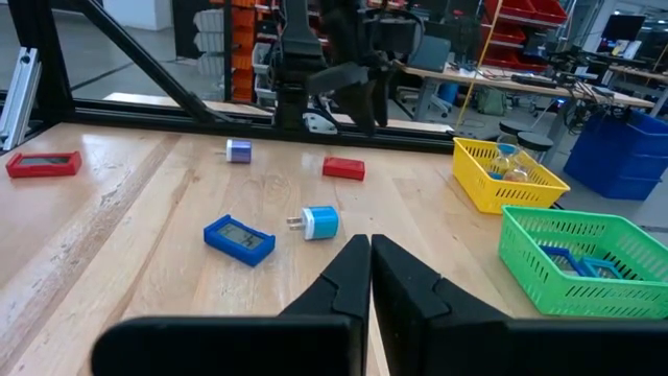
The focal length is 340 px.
Question: Roughly how far is the spot at x=224, y=62 from the spot at x=645, y=285 in the actual scene? No need to be exact.
Answer: 251 cm

Question: Say the depth of the spot at x=347, y=184. No need to be exact.
Answer: 48 cm

Question: Please tell me the depth of the spot at x=246, y=124 as seen from the camera. No need to be exact.
Answer: 57 cm

Question: Please compute the straight-line distance between the spot at x=18, y=262 and the spot at x=246, y=124. No need to be exact.
Answer: 36 cm

Question: How far does the spot at x=645, y=285 lie from the point of view of this shot? No need to be exact.
Answer: 29 cm

